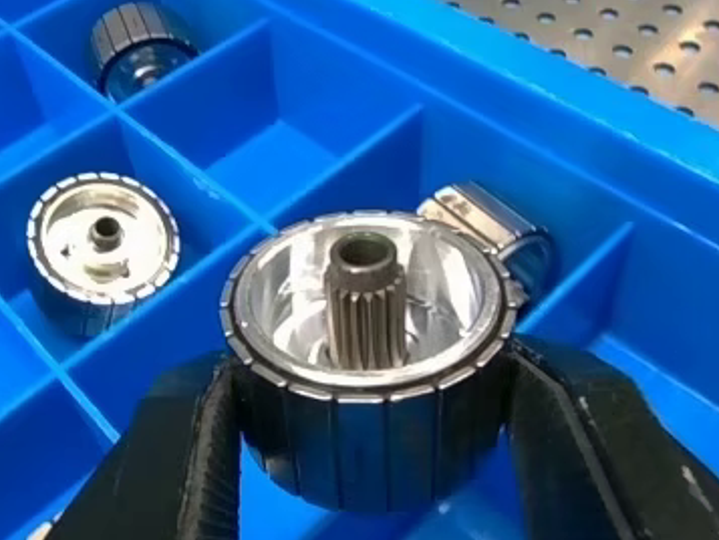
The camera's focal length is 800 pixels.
Prompt: Which of these two is further from the camera: the point at x=276, y=176, the point at x=679, y=170?
Response: Farther: the point at x=276, y=176

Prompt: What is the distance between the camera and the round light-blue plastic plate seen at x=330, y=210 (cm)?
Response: I can't tell, because I don't see any round light-blue plastic plate.

Prompt: Find the depth of the roller seen at x=365, y=359. I need it in cm.
Response: Roughly 9.3 centimeters.

